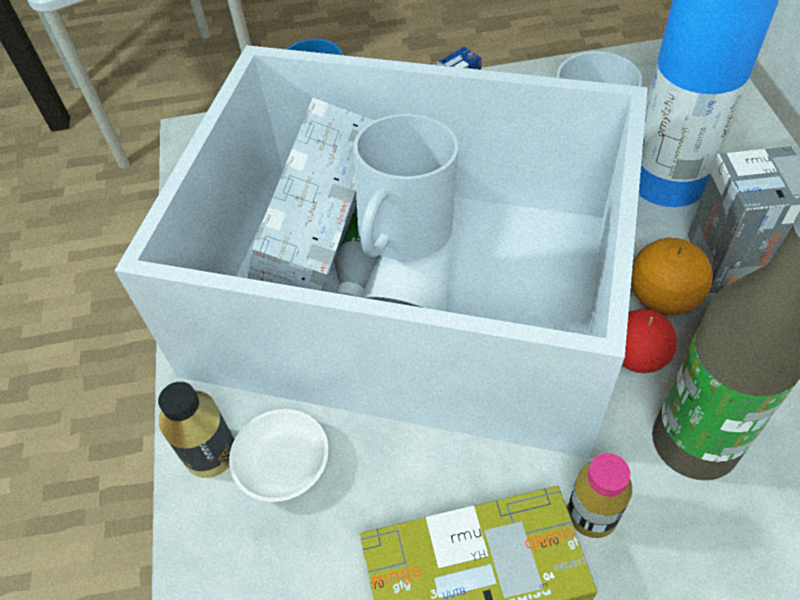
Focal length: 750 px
Operator: Which has the lower depth value, the box at 746,211 or the bottle at 600,495?
Robot: bottle
Operator: How far does the camera sit from the mug at 405,199 in m? Round it. Leave out the unit.
Robot: 0.62
Operator: What's the distance from my viewpoint to the point at 731,407 in m? Round it. Leave out the unit.
Robot: 0.55
Operator: I'd like the distance from the camera to the point at 501,410. Measure in m. Round it. Leave out the unit.
Robot: 0.64
Operator: Estimate the real-world distance between the point at 121,436 and the bottle at 600,495. Measure in m. Round it. Leave out the unit.
Robot: 1.10
